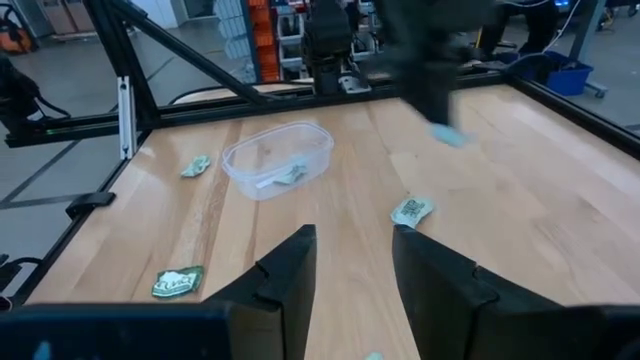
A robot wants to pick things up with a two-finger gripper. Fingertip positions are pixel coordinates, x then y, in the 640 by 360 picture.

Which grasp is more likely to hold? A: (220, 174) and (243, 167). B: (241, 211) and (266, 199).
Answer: A

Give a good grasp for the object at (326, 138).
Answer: [[212, 177], [252, 165]]

